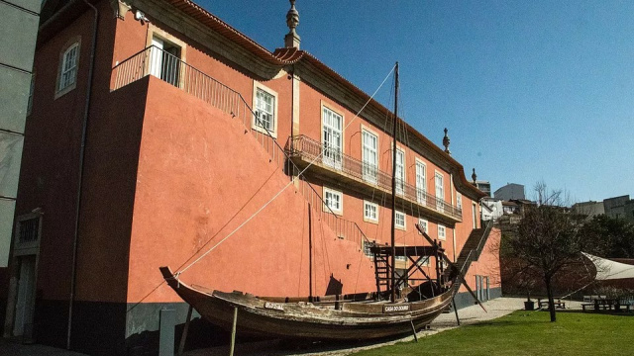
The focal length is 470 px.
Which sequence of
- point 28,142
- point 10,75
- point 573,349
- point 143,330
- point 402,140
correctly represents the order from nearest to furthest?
point 10,75 → point 143,330 → point 573,349 → point 28,142 → point 402,140

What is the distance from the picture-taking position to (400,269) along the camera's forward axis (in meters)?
21.3

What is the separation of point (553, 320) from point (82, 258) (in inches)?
607

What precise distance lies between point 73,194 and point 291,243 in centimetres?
525

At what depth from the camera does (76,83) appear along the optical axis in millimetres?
11578

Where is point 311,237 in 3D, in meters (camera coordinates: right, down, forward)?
(-0.15, 1.65, 12.98)

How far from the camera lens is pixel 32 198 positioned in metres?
12.2

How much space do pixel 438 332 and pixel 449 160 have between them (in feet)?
56.9

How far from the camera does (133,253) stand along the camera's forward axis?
8.63m

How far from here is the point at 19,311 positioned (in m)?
11.7

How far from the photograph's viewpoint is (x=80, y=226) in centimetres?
1004

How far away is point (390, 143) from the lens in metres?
22.2

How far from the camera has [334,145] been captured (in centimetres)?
1788

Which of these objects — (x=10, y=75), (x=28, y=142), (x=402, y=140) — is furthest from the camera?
(x=402, y=140)

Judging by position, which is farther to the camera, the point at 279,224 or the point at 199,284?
the point at 279,224

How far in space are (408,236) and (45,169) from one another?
1598 centimetres

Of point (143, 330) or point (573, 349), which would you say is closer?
point (143, 330)

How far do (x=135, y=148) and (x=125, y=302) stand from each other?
2.87 meters

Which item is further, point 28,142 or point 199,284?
point 28,142

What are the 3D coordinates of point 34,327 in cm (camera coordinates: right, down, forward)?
(-634, 336, 1059)

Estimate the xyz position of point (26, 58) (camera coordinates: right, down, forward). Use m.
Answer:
(-1.85, -0.76, 3.01)

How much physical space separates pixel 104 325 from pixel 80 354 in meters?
0.91

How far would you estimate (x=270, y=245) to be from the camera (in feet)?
37.9
